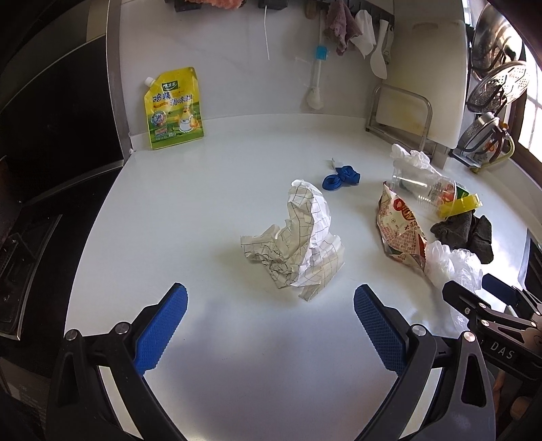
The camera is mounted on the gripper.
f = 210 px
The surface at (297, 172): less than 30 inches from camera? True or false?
true
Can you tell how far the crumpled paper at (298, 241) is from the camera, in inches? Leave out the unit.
5.4
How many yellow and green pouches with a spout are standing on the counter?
There is one such pouch on the counter.
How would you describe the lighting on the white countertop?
The countertop is brightly lit, with a soft sheen across its surface.
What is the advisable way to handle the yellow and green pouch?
Grip gently and keep upright.
